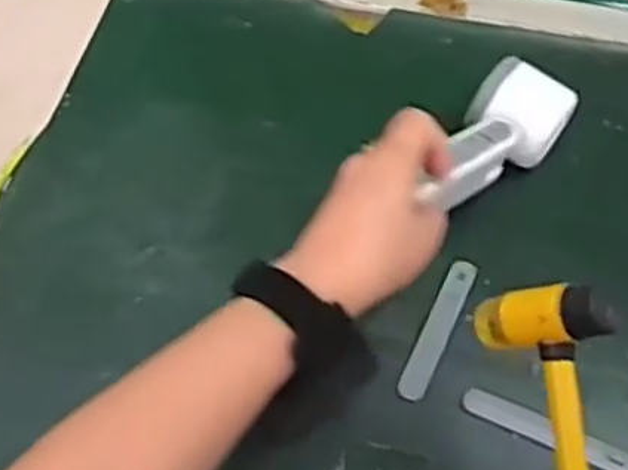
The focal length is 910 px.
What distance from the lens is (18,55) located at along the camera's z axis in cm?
65.1

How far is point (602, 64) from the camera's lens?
0.669 meters

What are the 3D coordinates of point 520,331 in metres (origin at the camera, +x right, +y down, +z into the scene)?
(0.090, 0.041, 0.402)

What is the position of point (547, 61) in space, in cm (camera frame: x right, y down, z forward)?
(17.3, -13.1, 67.2)

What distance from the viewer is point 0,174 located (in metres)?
0.597

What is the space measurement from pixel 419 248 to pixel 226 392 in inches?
5.08

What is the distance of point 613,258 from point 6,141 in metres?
0.404

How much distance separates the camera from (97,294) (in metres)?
0.551

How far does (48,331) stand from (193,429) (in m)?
0.169

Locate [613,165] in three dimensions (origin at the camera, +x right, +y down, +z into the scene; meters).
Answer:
(0.203, -0.049, 0.617)

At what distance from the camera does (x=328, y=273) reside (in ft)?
1.456

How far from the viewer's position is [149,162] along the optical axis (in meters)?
0.608

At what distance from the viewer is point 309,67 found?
2.148 ft

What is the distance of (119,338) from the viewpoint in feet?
1.766

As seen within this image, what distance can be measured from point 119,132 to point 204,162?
66mm

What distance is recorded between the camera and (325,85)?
2.115 ft
